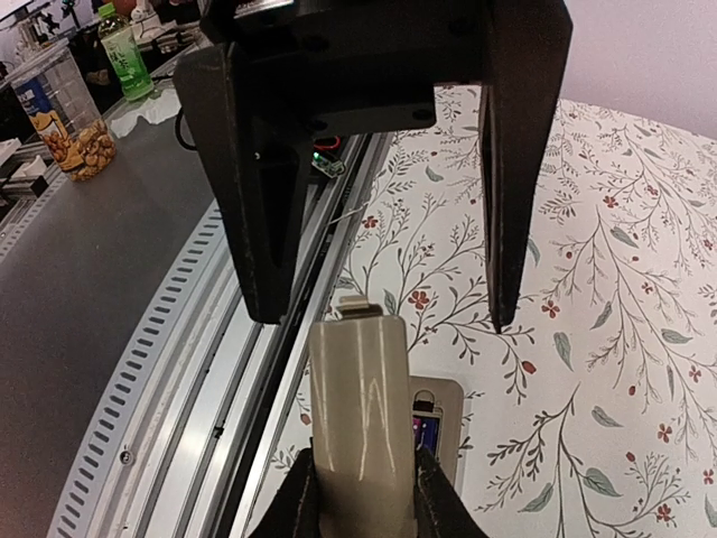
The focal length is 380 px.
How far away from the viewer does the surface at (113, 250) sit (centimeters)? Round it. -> 35
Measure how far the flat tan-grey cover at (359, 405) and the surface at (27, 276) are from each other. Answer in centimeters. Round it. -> 49
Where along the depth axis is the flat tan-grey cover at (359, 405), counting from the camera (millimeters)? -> 80
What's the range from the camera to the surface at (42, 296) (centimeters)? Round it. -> 33
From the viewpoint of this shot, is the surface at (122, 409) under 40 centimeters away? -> Yep.
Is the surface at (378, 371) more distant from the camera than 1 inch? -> Yep.
